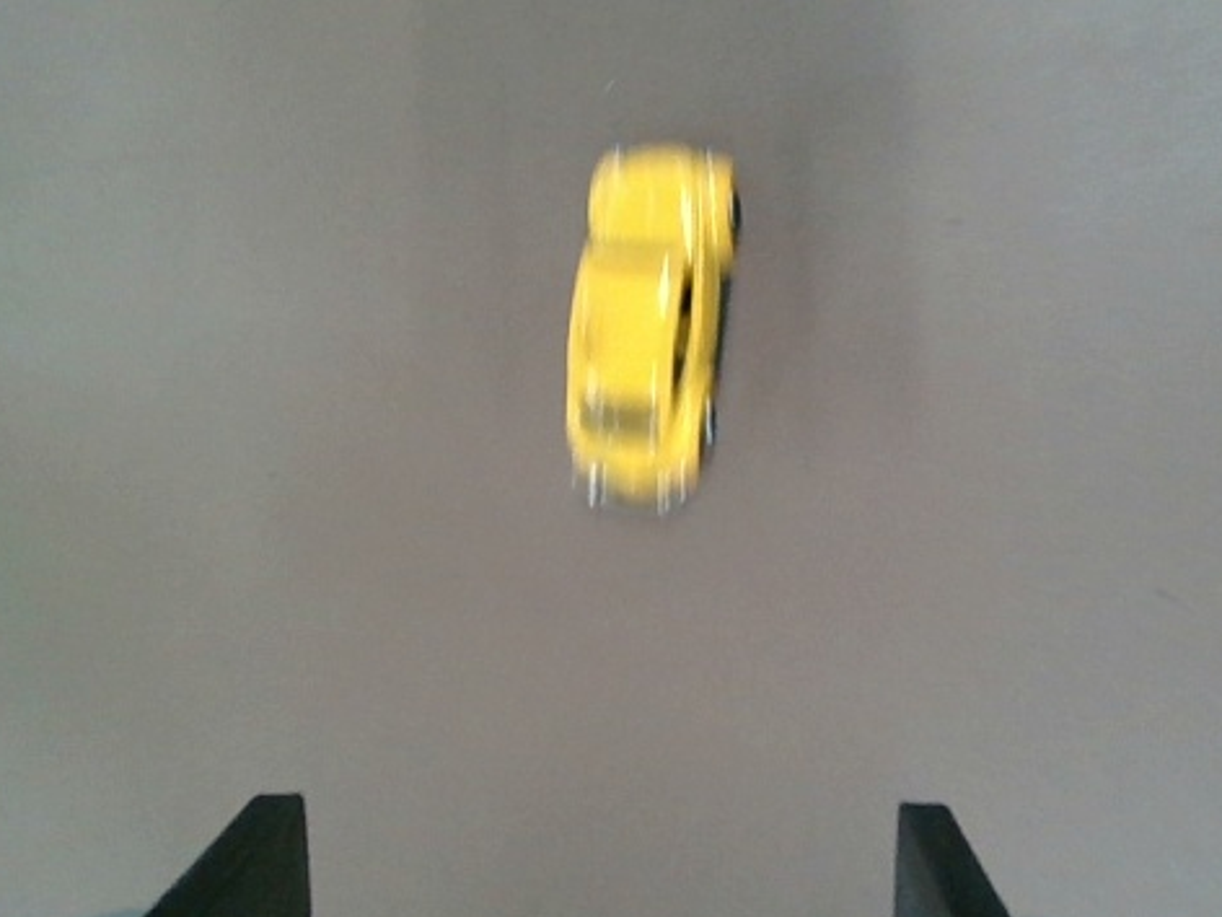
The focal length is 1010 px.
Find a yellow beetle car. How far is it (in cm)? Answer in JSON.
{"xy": [651, 291], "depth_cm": 29.2}
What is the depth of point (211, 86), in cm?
39.3
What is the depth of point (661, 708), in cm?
33.9
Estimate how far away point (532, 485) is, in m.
0.35
